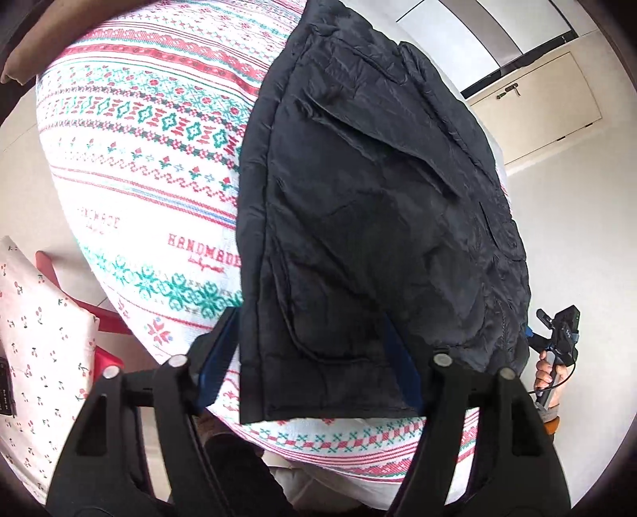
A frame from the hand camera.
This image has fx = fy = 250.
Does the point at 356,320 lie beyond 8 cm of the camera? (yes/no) Yes
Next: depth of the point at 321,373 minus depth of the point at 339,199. About -4.1 cm
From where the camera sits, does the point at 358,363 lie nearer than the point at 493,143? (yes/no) Yes
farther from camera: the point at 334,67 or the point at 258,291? The point at 334,67
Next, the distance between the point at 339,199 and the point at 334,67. About 16.8 cm
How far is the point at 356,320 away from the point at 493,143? About 149.8 cm
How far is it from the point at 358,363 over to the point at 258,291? About 6.8 cm
